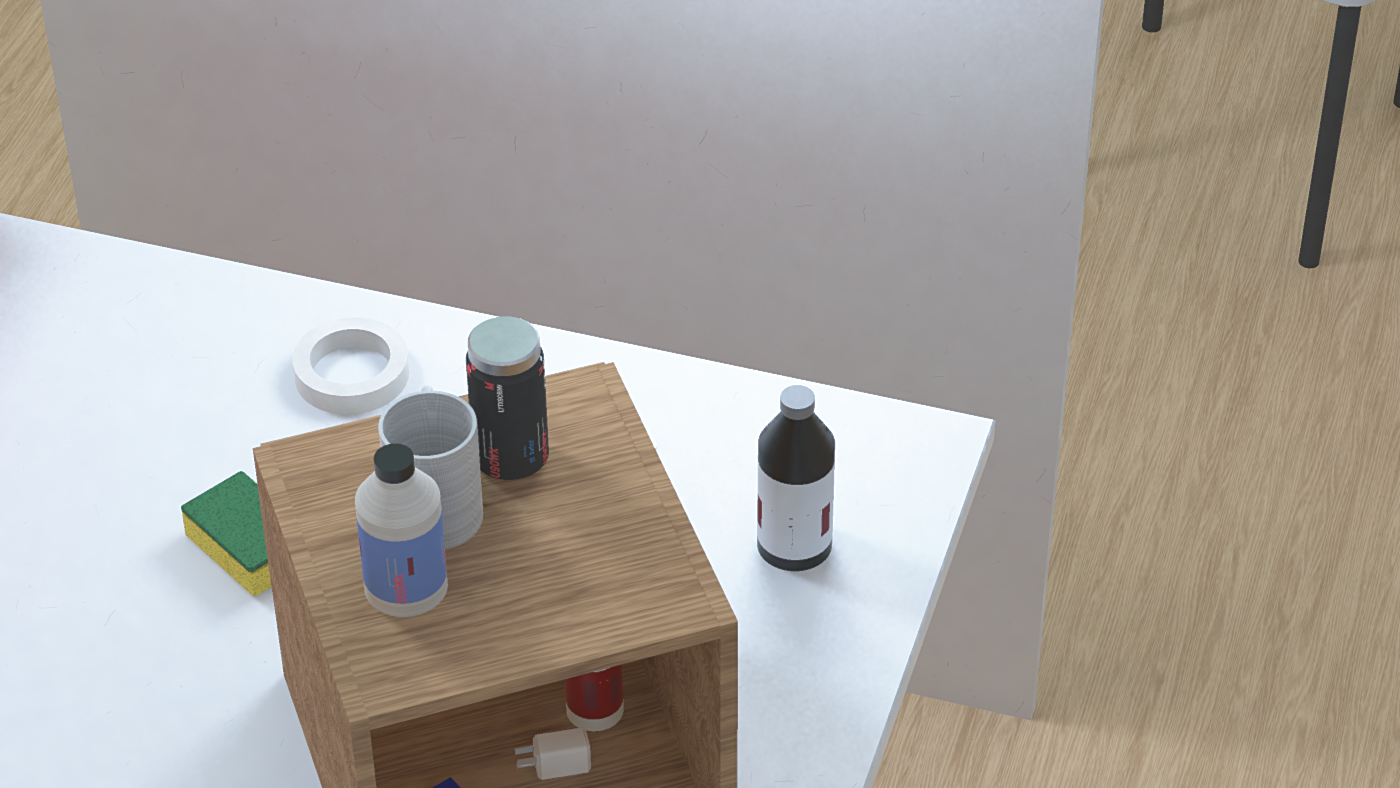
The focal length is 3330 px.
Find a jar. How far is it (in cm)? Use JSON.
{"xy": [508, 397], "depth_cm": 258.9}
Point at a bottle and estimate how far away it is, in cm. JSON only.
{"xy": [401, 535], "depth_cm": 249.2}
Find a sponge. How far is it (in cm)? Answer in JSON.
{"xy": [231, 530], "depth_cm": 295.1}
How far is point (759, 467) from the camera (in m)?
2.906
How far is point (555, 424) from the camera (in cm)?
270.6
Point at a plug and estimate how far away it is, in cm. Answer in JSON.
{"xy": [558, 754], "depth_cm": 275.2}
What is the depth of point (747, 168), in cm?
342.0
